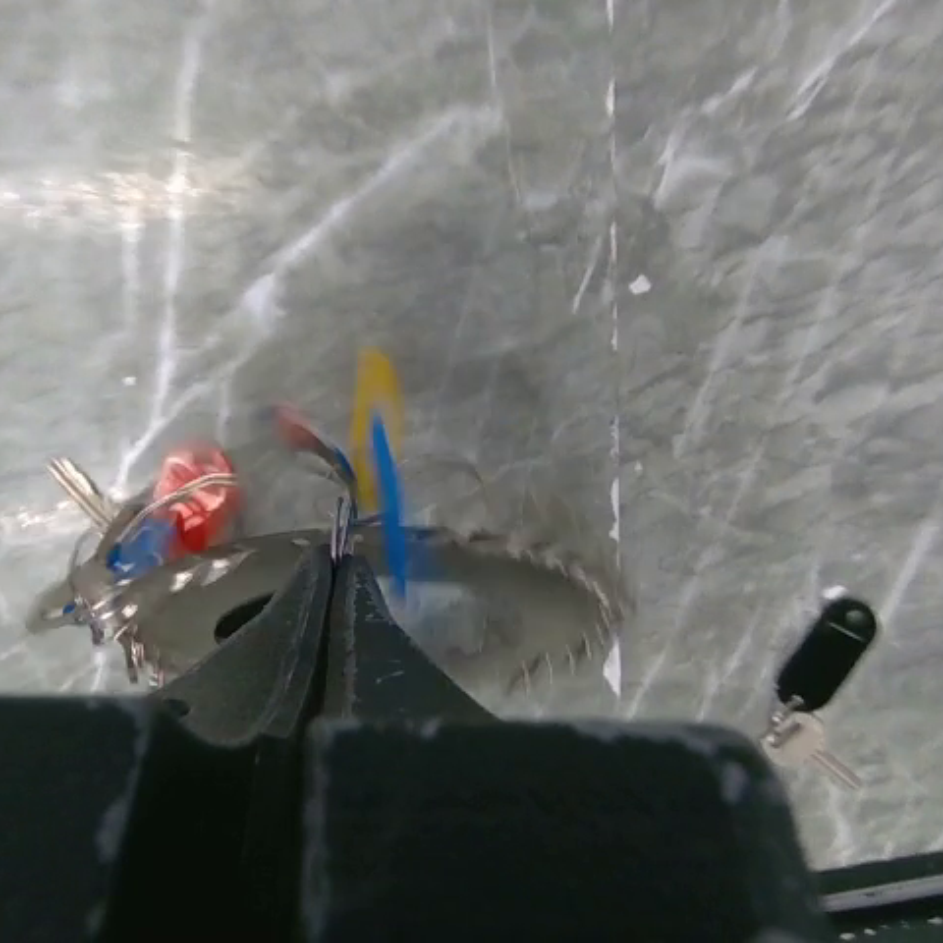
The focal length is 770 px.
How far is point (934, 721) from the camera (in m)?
0.310
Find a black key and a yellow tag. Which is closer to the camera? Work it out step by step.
Black key: pixel (841, 633), depth ≈ 28.8 cm
Yellow tag: pixel (380, 393), depth ≈ 24.9 cm
Depths: 24.9 < 28.8
Closer: yellow tag
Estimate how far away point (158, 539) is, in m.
0.250
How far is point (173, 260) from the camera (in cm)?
23.1
